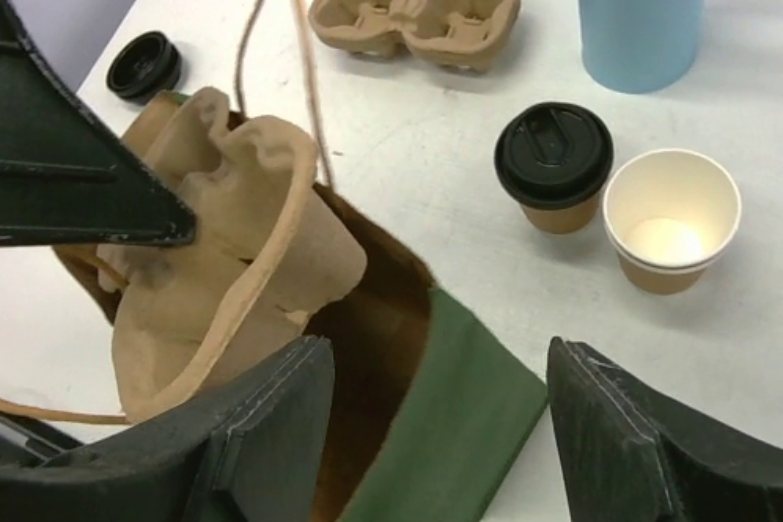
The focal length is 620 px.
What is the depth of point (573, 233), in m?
0.532
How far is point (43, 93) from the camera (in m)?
0.200
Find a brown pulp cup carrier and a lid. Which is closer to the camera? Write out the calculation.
Brown pulp cup carrier: pixel (452, 16), depth ≈ 63.3 cm
Lid: pixel (557, 150), depth ≈ 45.4 cm
Comparison: 45.4 < 63.3
Answer: lid
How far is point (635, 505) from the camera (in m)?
0.082
